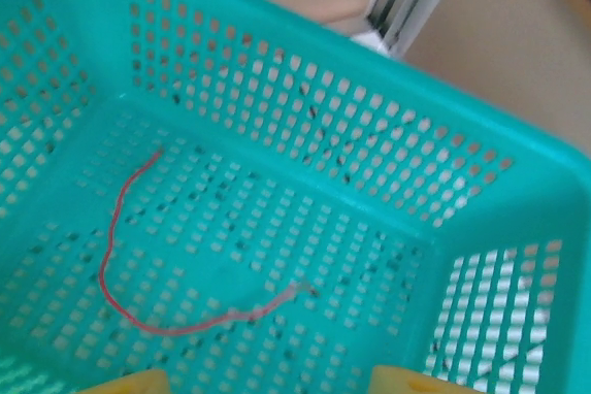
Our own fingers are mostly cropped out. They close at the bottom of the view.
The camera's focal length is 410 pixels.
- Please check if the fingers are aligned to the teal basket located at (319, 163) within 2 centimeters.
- No
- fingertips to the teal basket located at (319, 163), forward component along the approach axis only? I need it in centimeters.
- 22.5 centimeters along the approach axis.
